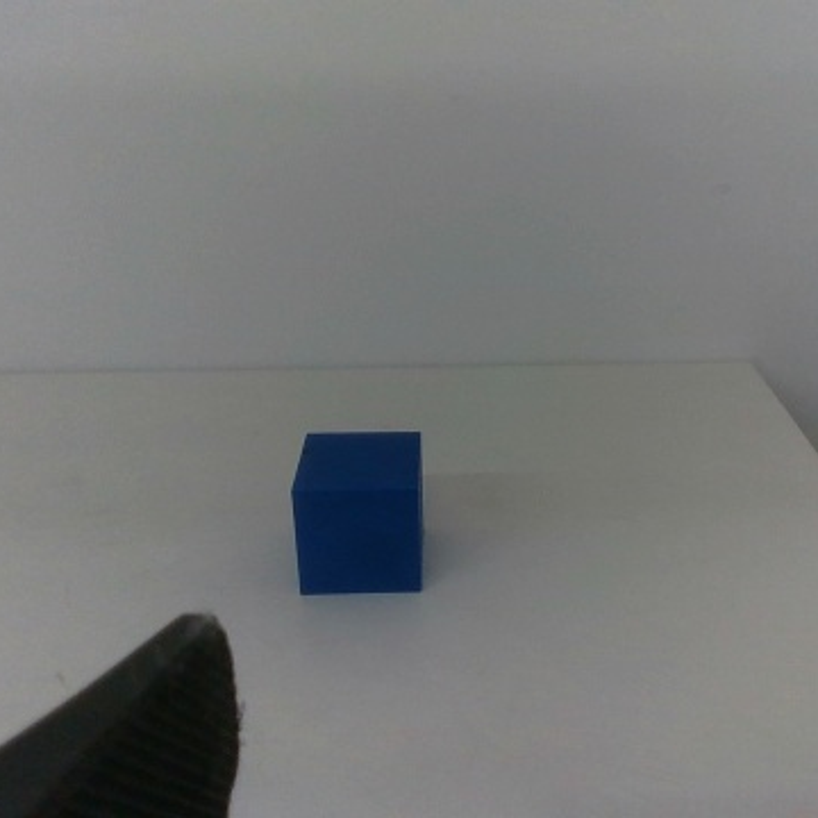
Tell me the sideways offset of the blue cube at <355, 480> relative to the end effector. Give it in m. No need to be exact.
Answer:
left 0.06
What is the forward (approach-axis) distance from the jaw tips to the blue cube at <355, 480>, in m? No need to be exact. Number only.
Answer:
0.27
